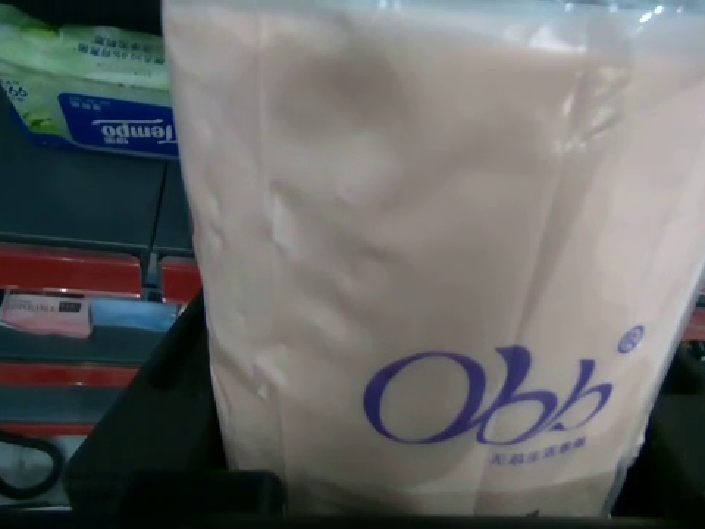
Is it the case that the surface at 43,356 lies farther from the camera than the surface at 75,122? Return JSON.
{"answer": true}
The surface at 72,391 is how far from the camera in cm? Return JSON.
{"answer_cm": 101.8}
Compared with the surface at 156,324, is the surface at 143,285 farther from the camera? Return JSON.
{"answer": false}
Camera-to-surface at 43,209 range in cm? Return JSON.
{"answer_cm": 36.6}
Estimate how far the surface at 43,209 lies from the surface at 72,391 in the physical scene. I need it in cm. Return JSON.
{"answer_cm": 80.0}
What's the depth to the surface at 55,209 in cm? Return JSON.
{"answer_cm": 36.8}
